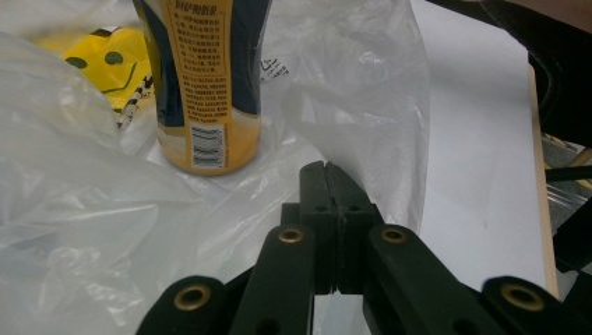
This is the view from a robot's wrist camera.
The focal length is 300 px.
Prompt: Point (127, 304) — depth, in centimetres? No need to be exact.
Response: 11 centimetres

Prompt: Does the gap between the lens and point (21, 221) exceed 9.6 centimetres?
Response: Yes

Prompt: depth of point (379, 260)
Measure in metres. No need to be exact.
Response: 0.06 metres

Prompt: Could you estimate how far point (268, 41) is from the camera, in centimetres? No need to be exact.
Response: 25 centimetres

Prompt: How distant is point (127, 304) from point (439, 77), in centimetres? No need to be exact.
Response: 30 centimetres

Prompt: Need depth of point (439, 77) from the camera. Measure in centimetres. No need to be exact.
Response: 28 centimetres

